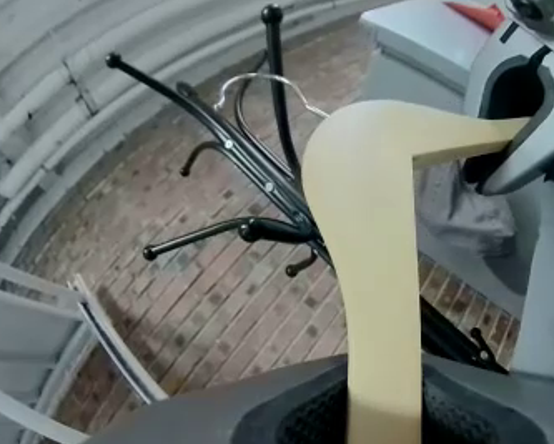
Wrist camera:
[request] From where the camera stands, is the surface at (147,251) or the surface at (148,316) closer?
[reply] The surface at (147,251) is nearer the lens.
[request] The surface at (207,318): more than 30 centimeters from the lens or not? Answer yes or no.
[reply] Yes
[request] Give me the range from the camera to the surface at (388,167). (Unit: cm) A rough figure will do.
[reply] Close to 10 centimeters.
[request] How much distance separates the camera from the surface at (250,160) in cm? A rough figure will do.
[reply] Approximately 34 centimeters.
